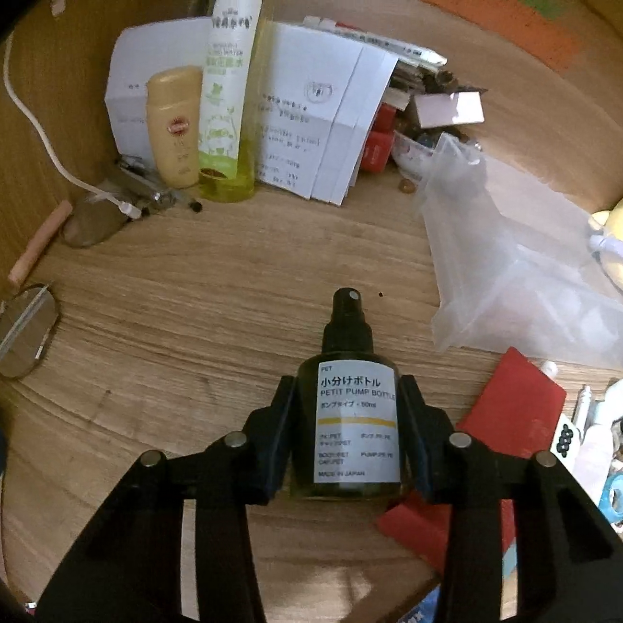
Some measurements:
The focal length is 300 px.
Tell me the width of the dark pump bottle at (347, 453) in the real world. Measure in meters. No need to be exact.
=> Close to 0.03m.
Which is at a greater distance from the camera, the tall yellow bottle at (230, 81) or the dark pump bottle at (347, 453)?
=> The tall yellow bottle is more distant.
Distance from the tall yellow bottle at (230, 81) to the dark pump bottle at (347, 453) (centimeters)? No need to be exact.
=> They're about 21cm apart.
